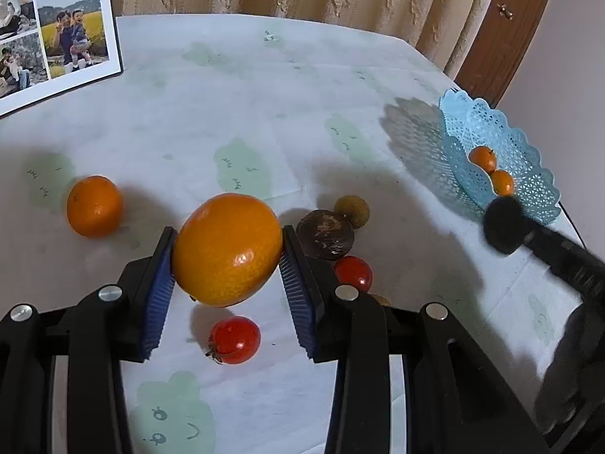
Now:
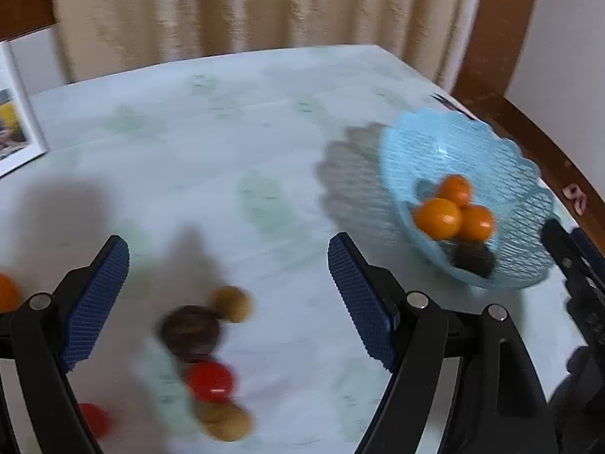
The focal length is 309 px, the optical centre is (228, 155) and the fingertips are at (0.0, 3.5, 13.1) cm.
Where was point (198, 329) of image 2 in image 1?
[338, 227]
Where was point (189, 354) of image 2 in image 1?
[333, 248]
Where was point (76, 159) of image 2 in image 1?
[163, 81]
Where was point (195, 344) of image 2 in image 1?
[336, 240]
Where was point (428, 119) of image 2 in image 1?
[459, 101]
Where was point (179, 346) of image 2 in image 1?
[324, 241]
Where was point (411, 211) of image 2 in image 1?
[468, 158]
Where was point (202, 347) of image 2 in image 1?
[342, 242]
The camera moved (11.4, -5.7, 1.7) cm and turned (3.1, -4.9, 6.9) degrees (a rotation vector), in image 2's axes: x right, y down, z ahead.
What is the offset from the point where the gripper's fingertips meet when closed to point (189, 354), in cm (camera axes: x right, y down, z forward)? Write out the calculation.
In image 1: (333, 248)
Lens distortion: too large to triangulate
Depth: about 15.4 cm
Right of the camera: about -2.3 cm
Down from the camera: about 11.7 cm
From the fingertips = (right, down, depth) - fingertips = (-2.3, 11.7, 15.4) - (0.0, 3.5, 13.1) = (-2.3, 8.2, 2.3) cm
Would the fingertips close on that exact spot? no
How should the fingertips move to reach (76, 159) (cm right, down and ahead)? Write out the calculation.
In image 1: (163, 81)
Lens distortion: too large to triangulate
Depth: about 30.8 cm
Right of the camera: about -16.5 cm
Down from the camera: about 0.4 cm
From the fingertips = (right, down, depth) - fingertips = (-16.5, 0.4, 30.8) - (0.0, 3.5, 13.1) = (-16.5, -3.1, 17.7) cm
Would the fingertips close on that exact spot? no
